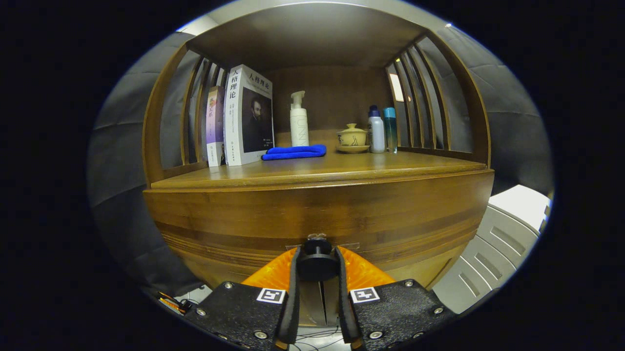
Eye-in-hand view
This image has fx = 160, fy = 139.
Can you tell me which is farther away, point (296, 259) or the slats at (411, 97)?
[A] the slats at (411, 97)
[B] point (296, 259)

[A] the slats at (411, 97)

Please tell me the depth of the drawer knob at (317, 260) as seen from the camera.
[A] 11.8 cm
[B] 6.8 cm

[A] 11.8 cm

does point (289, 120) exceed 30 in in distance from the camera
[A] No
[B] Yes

[A] No

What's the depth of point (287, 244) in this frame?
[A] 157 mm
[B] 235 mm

[A] 157 mm

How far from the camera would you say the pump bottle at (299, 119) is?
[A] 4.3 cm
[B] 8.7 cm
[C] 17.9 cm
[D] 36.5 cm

[D] 36.5 cm

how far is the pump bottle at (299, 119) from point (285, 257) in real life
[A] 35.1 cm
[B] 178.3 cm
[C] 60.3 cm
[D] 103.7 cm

[A] 35.1 cm

